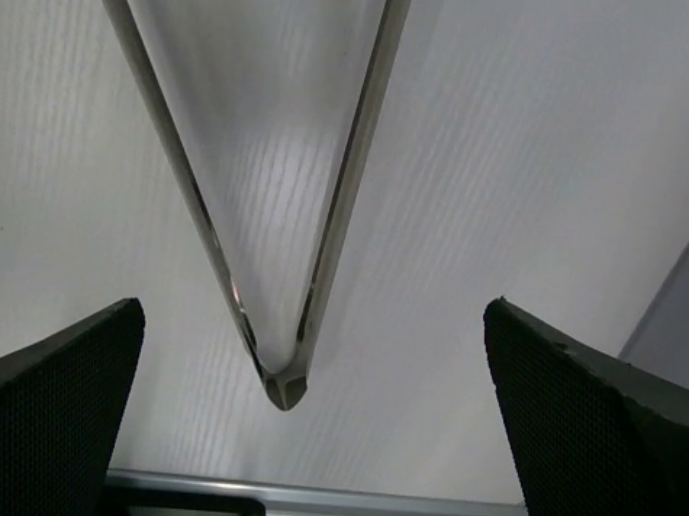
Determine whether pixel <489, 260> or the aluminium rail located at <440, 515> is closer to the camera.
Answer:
Pixel <489, 260>
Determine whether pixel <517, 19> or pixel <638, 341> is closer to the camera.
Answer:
Pixel <517, 19>
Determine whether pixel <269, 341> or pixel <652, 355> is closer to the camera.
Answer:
Pixel <269, 341>
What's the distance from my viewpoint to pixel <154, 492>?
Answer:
29.6cm
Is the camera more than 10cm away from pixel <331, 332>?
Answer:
Yes
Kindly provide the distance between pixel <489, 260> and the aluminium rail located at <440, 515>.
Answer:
17.8cm
